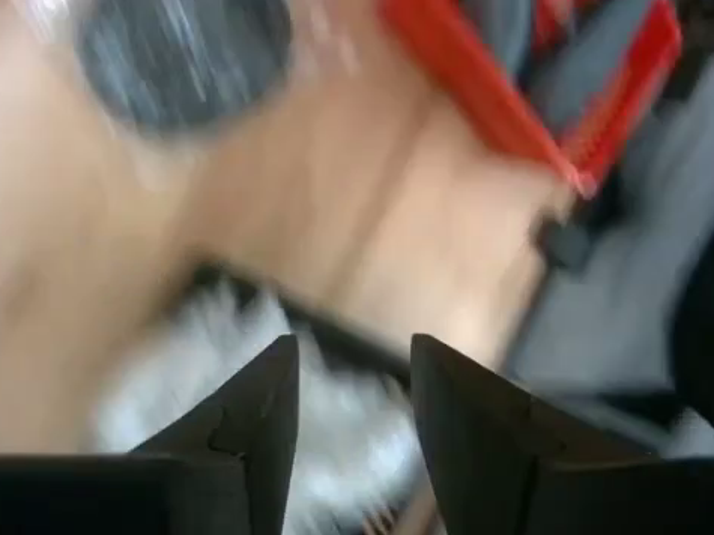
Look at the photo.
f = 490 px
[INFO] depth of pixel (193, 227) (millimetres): 225
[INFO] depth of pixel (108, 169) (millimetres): 203
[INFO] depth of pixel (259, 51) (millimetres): 221
